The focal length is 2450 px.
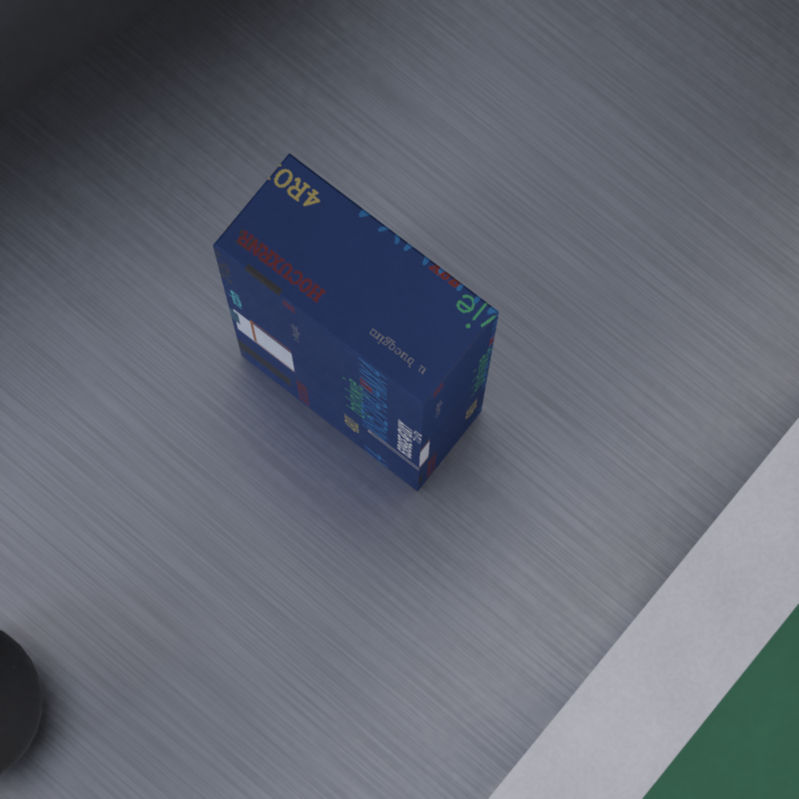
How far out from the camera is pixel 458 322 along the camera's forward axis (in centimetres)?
77.5

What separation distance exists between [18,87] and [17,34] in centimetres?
4.5

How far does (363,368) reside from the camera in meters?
0.784

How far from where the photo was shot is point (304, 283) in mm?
777

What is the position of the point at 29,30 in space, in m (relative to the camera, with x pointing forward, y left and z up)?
(0.900, 0.136, 0.135)

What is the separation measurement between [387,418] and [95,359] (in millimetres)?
152

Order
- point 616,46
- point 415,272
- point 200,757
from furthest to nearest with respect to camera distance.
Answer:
point 616,46
point 200,757
point 415,272

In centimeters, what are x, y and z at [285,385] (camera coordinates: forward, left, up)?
(92.1, 4.3, 0.5)

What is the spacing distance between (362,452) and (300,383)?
0.046m

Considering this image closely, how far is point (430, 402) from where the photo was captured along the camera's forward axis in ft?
2.552

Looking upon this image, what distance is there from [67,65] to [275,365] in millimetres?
154

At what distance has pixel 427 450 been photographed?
2.814ft

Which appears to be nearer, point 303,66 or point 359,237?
point 359,237

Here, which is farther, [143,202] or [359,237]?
[143,202]

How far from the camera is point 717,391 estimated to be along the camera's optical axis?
3.054ft

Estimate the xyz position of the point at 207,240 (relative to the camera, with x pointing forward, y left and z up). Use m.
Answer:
(0.942, 0.074, 0.061)

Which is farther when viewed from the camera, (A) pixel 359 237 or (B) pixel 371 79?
(B) pixel 371 79

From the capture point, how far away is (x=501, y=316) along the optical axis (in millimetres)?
937

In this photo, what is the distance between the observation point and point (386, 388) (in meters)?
0.787

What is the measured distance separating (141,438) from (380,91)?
164 mm

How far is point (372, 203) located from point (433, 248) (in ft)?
0.097

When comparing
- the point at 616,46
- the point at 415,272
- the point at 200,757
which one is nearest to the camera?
the point at 415,272

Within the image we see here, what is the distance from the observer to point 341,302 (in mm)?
776
